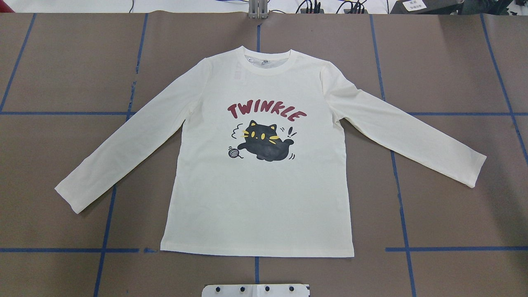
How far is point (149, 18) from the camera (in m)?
1.022
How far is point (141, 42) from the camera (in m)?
0.985
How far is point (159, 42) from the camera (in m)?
0.981
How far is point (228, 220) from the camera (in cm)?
78.2
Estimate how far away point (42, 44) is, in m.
0.982
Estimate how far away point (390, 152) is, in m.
0.856
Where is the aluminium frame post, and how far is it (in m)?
(258, 9), 0.991 m
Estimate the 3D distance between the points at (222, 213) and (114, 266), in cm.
30.0
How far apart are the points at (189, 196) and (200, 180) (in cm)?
5.2
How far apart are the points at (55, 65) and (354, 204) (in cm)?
104.1
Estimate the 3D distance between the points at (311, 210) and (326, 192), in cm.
6.7
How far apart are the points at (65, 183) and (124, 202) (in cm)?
17.9
